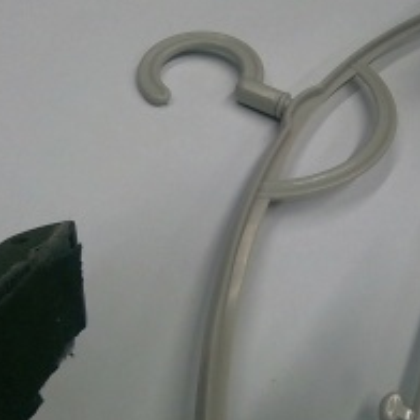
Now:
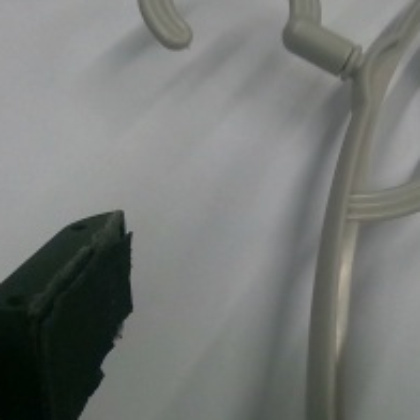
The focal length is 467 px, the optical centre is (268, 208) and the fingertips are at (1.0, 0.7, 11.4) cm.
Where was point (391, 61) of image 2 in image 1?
[312, 102]
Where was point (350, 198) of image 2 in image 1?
[260, 183]
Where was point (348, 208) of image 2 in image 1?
[257, 189]
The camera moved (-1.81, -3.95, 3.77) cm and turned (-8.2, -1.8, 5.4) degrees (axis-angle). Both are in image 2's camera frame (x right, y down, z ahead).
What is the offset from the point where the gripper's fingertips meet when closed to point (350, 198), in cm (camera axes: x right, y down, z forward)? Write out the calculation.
In image 1: (260, 183)
Lens distortion: small
Corrected for the turn = (260, 183) rotated by (8.2, 1.8, -5.4) degrees = (269, 115)
Parallax in y = 115 − 198 = -83 px
Pixels from centre = 115 − 208 = -93 px
Depth = (focal length × move down − pixels from centre × move ahead) ÷ parallax = (467 × (-3.95) − (-93) × 3.77) ÷ (-83) = (-1844.65 − (-350.61)) ÷ (-83) = -1494.04 ÷ (-83) = 18.0 cm
Right of the camera = (x − centre x) × depth ÷ focal length = (350 − 268) × 18.0 ÷ 467 = 3.2 cm
Down from the camera = (y − centre y) × depth ÷ focal length = (198 − 208) × 18.0 ÷ 467 = -0.4 cm
Offset = (right, down, depth) − fingertips = (3.2, -0.4, 18.0) − (1.0, 0.7, 11.4) = (2.2, -1.1, 6.6) cm
If I closed now, would that point be between the fingertips? no
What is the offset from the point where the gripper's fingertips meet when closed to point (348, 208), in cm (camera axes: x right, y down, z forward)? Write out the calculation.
In image 1: (257, 189)
Lens distortion: small
Corrected for the turn = (257, 189) rotated by (8.2, 1.8, -5.4) degrees = (267, 122)
Parallax in y = 122 − 208 = -86 px
Pixels from centre = 122 − 208 = -86 px
Depth = (focal length × move down − pixels from centre × move ahead) ÷ parallax = (467 × (-3.95) − (-86) × 3.77) ÷ (-86) = (-1844.65 − (-324.22)) ÷ (-86) = -1520.43 ÷ (-86) = 17.7 cm
Right of the camera = (x − centre x) × depth ÷ focal length = (348 − 268) × 17.7 ÷ 467 = 3.0 cm
Down from the camera = (y − centre y) × depth ÷ focal length = (208 − 208) × 17.7 ÷ 467 = 0.0 cm
Offset = (right, down, depth) − fingertips = (3.0, 0.0, 17.7) − (1.0, 0.7, 11.4) = (2.0, -0.7, 6.3) cm
If I closed now, would that point be between the fingertips? no
